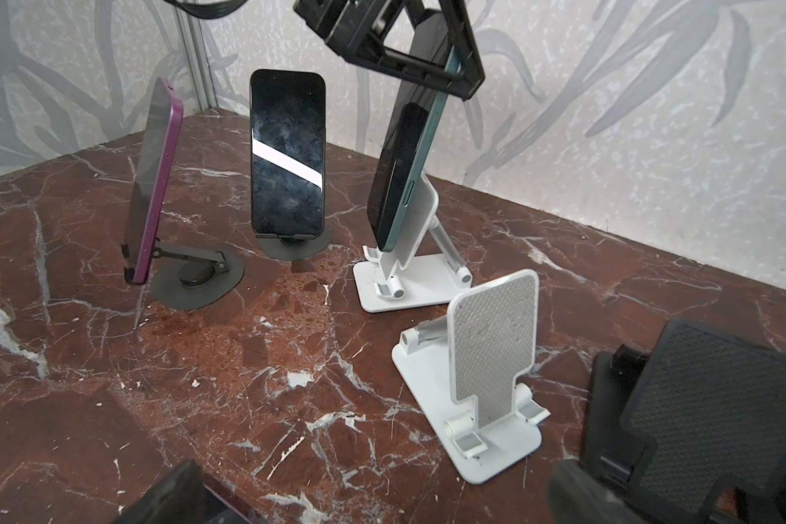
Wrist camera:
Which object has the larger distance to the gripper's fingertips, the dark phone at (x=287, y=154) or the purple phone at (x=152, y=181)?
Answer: The dark phone.
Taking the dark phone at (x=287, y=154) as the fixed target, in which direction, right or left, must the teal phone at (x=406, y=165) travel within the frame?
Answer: Left.
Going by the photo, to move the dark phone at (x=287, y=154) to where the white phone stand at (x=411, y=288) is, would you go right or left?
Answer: Right.
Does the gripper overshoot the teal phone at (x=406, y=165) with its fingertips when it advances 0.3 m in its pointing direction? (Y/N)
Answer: Y.
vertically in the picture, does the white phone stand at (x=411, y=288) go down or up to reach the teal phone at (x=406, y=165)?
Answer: Up.
